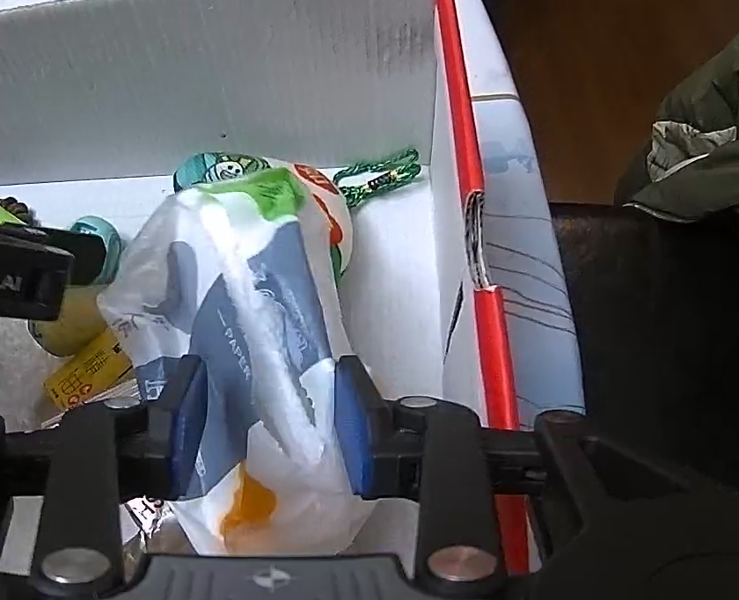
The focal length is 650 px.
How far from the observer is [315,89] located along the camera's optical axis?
25.7cm

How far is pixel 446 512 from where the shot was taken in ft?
0.237

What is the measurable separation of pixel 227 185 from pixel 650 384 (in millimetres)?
511

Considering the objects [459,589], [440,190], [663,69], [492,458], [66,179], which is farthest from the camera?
[663,69]

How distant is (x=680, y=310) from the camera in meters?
0.587

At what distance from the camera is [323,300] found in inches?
5.81

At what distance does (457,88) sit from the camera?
0.189m

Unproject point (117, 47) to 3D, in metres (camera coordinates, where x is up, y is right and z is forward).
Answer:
(0.099, -0.098, 0.231)

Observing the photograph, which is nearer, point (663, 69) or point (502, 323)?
point (502, 323)

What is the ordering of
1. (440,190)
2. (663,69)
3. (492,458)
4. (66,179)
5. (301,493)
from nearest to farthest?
(492,458), (301,493), (440,190), (66,179), (663,69)

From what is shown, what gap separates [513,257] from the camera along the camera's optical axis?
0.915ft

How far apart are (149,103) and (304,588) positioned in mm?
247

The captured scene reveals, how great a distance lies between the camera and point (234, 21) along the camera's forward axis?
0.225 m

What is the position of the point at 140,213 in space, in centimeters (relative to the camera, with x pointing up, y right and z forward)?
(4.0, -10.7, 29.3)

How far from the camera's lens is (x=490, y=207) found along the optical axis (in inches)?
11.38

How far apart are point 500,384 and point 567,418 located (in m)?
0.052

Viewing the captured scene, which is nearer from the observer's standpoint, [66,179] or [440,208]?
[440,208]

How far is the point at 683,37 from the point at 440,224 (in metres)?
1.471

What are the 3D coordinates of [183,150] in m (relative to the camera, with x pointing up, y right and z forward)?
(0.068, -0.085, 0.287)

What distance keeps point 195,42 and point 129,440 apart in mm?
187

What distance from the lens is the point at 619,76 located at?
1324 mm

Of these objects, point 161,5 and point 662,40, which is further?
point 662,40

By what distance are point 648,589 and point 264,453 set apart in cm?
9.1
